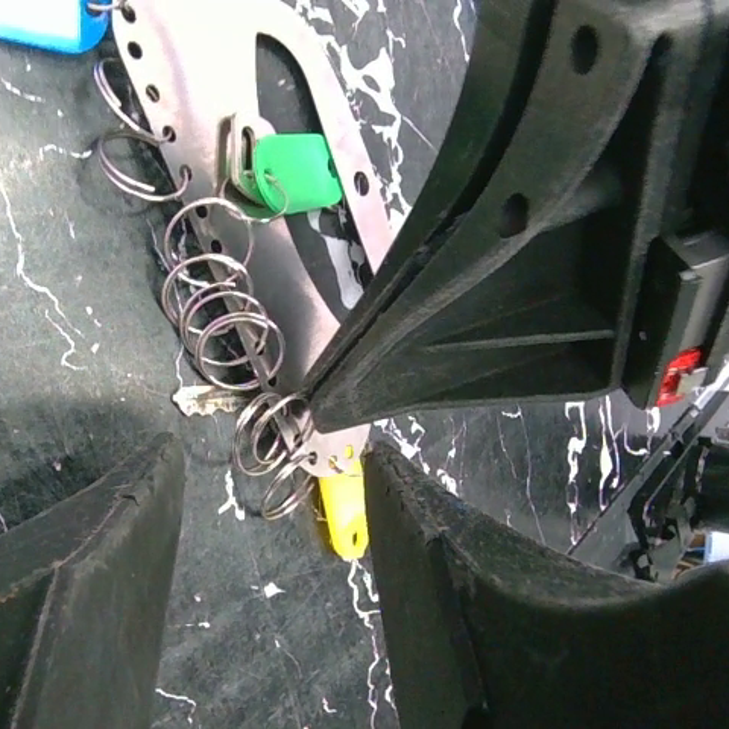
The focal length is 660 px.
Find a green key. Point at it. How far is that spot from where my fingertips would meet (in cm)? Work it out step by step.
Where the fingertips would meet: at (270, 449), depth: about 14.9 cm
Green key: at (299, 186), depth: about 19.1 cm
Forward = object depth - fingertip depth = 19.1 - 14.9 = 4.2 cm
Right of the fingertips: about 0.8 cm
Down from the fingertips: about -7.1 cm
Straight-line distance = sqrt(forward^2 + right^2 + down^2) = sqrt(4.2^2 + 0.8^2 + (-7.1)^2) = 8.3 cm
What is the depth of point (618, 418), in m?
0.383
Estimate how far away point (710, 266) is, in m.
0.130
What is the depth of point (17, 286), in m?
0.147
